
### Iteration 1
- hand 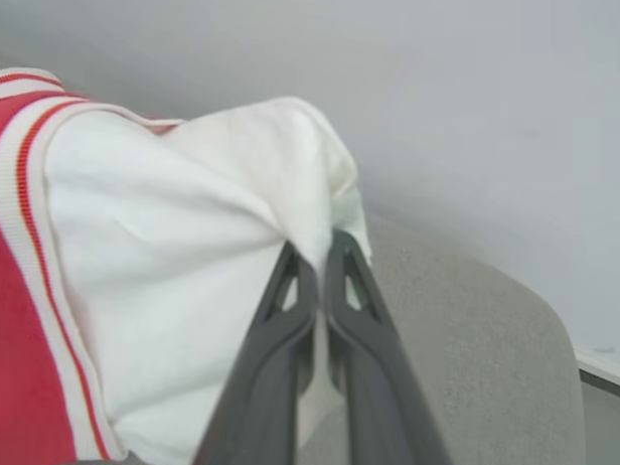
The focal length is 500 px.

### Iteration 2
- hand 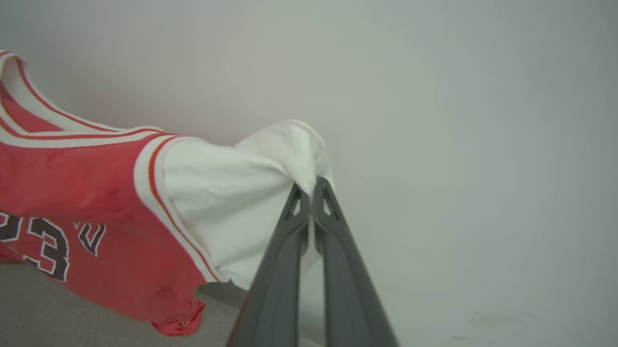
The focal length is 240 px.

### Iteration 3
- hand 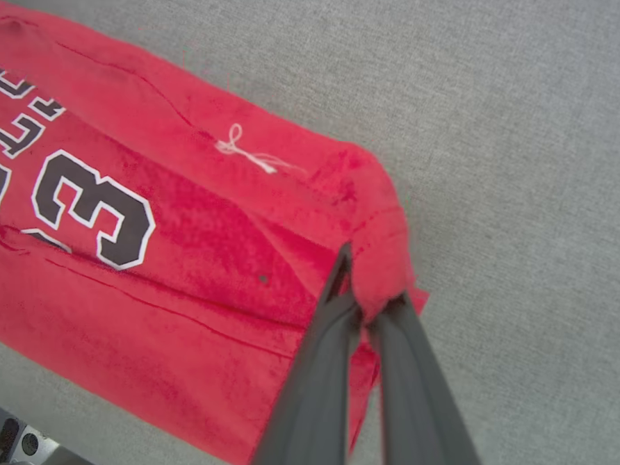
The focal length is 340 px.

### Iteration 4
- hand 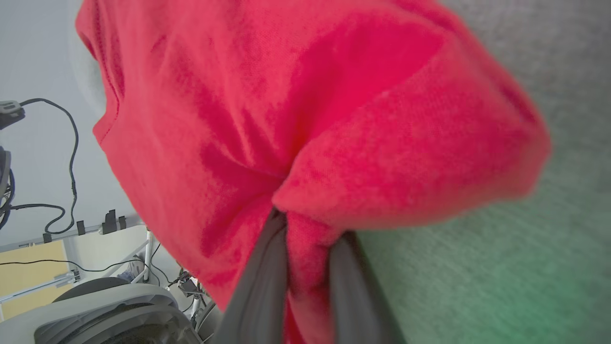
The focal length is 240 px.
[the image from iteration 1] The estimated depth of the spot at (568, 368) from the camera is 17.0 inches.
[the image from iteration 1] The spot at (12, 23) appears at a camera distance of 23.5 inches.
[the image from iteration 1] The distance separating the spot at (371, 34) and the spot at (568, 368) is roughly 13.9 inches.
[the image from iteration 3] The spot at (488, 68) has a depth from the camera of 7.1 inches.
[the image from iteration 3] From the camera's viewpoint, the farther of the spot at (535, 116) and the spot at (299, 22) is the spot at (299, 22).
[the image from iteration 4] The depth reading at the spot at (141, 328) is 11.2 inches.
